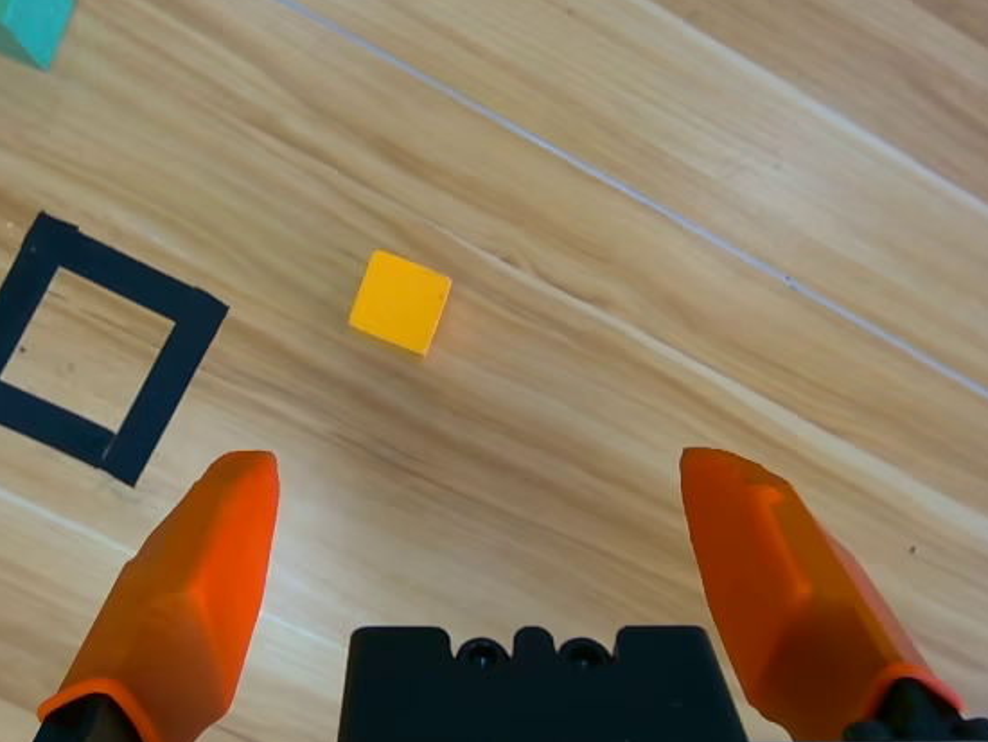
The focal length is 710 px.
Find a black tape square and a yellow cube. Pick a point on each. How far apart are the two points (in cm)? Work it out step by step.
Black tape square: pixel (54, 245), depth ≈ 34.5 cm
Yellow cube: pixel (403, 295), depth ≈ 32.6 cm
Offset in the image plane ≈ 17.7 cm
Depth offset = 34.5 − 32.6 = 1.9 cm
Total distance = √(offset in the image plane² + depth offset²) = √(17.7² + 1.9²) = 17.8 cm
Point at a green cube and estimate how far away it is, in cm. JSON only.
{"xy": [18, 24], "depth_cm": 31.5}
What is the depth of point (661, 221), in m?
0.385
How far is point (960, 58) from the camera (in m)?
0.409
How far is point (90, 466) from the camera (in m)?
0.346
